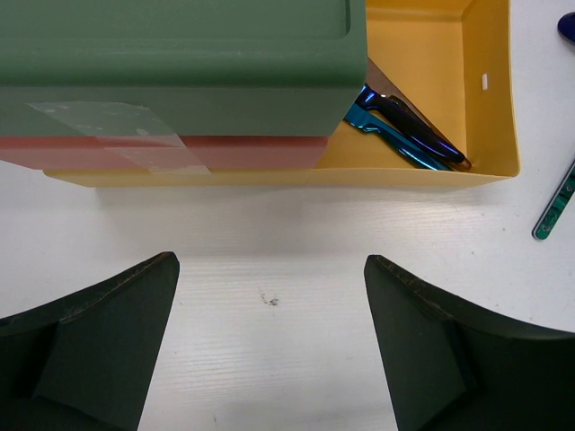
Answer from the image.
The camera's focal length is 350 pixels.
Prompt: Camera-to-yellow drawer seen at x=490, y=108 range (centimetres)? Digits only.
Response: 30.4

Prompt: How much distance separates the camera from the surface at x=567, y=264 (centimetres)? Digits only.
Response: 33.2

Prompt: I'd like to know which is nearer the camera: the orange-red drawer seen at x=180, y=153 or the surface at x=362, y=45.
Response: surface at x=362, y=45

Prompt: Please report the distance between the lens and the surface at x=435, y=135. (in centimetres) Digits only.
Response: 32.5

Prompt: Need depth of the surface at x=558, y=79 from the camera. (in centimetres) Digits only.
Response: 34.4

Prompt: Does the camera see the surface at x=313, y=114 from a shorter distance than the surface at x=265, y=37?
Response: No

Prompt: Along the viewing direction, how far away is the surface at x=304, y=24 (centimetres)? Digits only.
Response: 11.4

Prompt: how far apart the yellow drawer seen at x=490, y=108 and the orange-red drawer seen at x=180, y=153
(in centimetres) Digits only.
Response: 26.8

